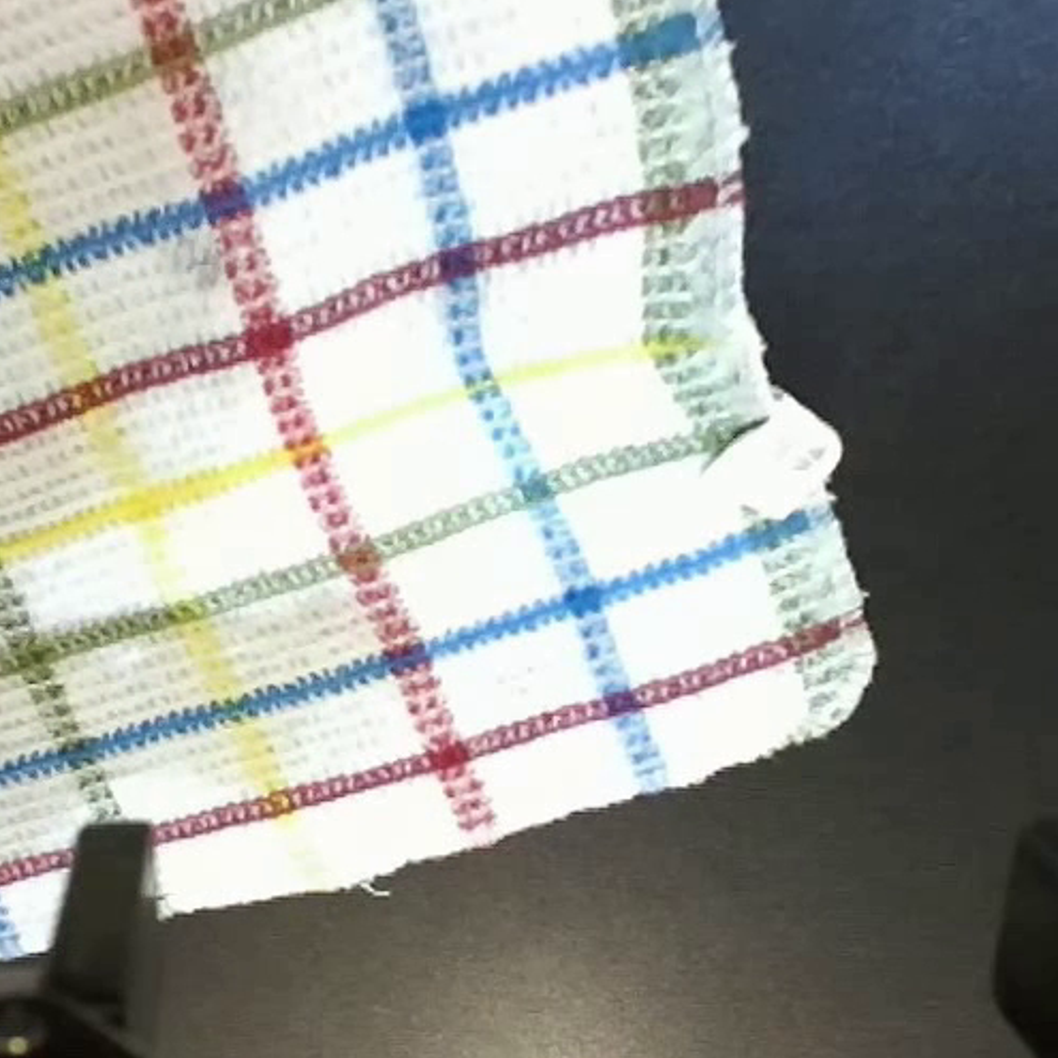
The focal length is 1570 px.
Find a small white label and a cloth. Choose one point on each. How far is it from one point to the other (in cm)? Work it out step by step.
Small white label: at (776, 464), depth ~ 33.2 cm
Cloth: at (92, 353), depth ~ 34.0 cm
Difference across the image ~ 14.8 cm
Depth difference = 34.0 - 33.2 = 0.8 cm
Total distance = sqrt(difference across the image**2 + depth difference**2) = sqrt(14.8**2 + 0.8**2) = 14.8 cm
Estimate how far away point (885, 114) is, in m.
0.30
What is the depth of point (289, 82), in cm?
30.7
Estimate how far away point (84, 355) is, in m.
0.34
